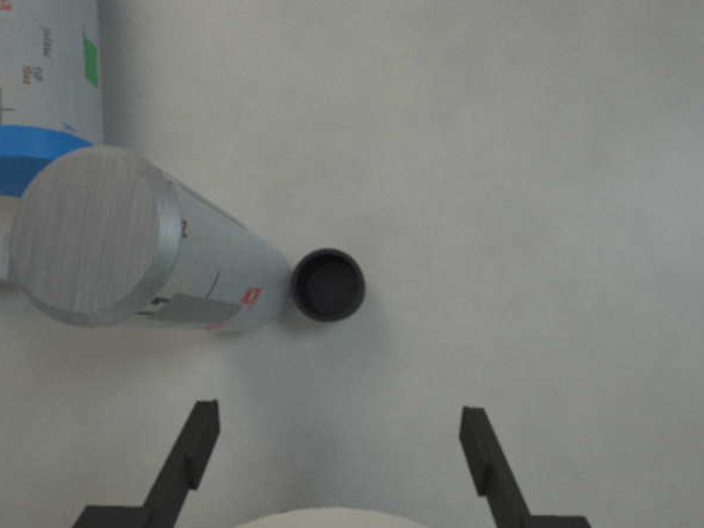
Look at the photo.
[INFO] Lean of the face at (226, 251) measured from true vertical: 0 degrees
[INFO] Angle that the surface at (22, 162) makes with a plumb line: 0 degrees
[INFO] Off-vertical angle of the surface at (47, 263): 90 degrees
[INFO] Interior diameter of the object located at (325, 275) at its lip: 31 mm
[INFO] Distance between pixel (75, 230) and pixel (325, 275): 139 mm
